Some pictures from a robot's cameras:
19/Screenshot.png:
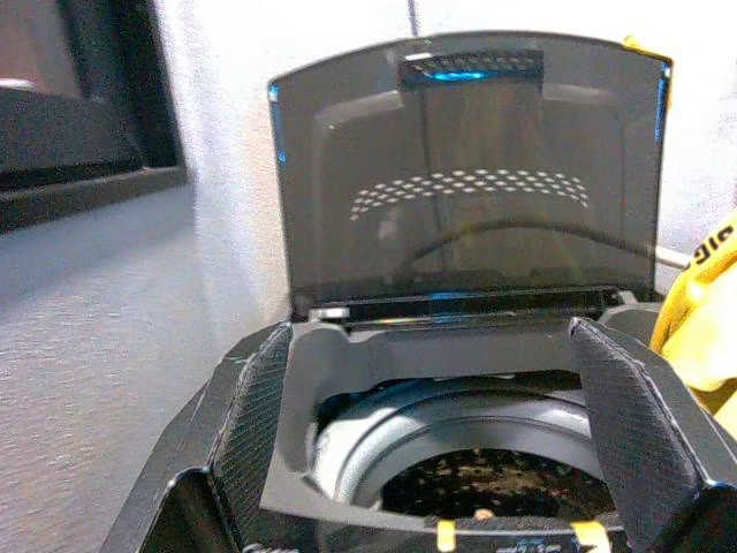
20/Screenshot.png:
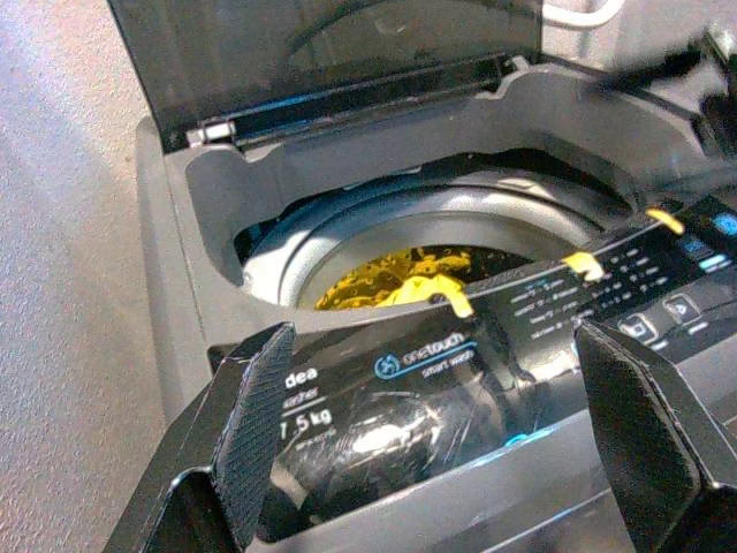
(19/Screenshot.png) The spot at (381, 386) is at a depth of 55.0 cm.
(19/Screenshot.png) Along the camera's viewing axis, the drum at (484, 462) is 61.1 cm out.
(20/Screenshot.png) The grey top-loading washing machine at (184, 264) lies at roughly 28.2 cm from the camera.
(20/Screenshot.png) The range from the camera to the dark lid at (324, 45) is 45.6 cm.
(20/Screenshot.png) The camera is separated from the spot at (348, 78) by 47.9 cm.
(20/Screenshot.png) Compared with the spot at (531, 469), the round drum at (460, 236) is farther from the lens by 40.4 cm.
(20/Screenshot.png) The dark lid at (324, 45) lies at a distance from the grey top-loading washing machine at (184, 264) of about 28.5 cm.
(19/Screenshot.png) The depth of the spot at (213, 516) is 7.0 cm.
